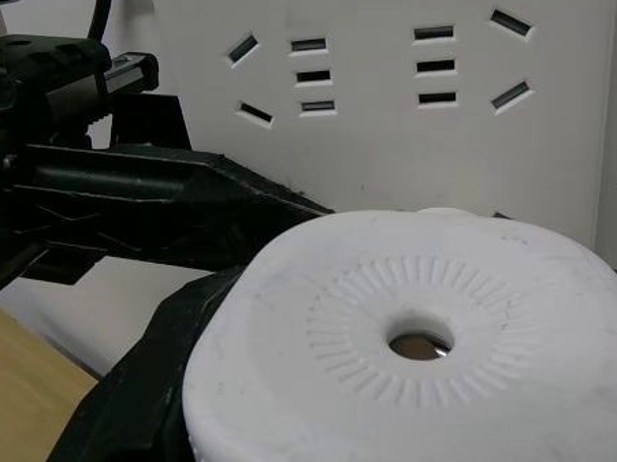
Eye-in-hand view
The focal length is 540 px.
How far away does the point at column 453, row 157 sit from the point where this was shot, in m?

Roughly 0.100 m.

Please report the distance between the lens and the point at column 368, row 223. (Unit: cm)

About 8.3 cm from the camera.

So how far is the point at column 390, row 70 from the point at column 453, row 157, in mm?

Just about 21 mm.

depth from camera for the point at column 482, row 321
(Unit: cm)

Somewhere near 6.8 cm.

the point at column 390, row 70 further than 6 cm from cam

yep

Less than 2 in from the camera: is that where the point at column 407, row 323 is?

nope

